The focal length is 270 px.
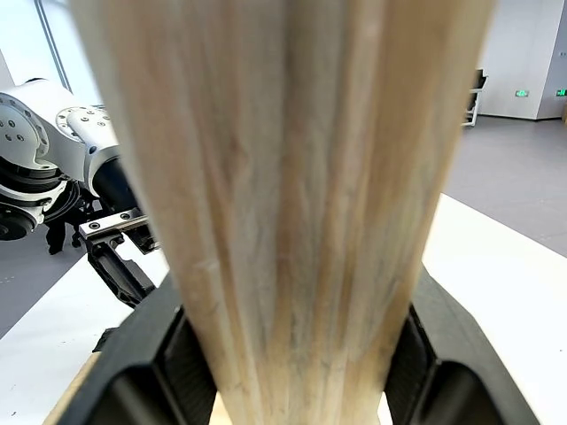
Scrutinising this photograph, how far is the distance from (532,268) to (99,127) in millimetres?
441

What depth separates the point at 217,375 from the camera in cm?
6.8

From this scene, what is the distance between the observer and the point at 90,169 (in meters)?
0.217

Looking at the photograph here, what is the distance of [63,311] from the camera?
0.332 m

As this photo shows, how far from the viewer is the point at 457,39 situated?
0.130 feet

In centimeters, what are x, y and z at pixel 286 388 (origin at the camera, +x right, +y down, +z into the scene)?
(-0.2, 4.1, 6.8)

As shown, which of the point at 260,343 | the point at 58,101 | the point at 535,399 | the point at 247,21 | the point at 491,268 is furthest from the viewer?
the point at 491,268

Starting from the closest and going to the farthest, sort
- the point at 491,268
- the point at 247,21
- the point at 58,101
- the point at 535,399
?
the point at 247,21, the point at 535,399, the point at 58,101, the point at 491,268

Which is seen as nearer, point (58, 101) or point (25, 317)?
point (58, 101)

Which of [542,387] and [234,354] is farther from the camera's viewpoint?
[542,387]

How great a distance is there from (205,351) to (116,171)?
0.681 ft

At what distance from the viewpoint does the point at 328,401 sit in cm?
7.1

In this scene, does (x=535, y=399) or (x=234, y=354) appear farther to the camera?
(x=535, y=399)

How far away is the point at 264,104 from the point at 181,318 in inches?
1.90

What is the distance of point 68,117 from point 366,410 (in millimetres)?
291

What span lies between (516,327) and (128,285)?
0.313m

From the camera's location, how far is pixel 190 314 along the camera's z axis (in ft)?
0.198

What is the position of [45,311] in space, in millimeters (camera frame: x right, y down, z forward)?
(-313, 108, 336)

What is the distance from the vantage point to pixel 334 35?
1.57 inches

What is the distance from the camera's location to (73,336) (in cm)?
29.4

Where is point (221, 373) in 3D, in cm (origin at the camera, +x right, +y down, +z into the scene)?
(-1.8, 3.7, 6.7)

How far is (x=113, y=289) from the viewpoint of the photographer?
19.9 centimetres

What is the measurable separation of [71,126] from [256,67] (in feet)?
0.842
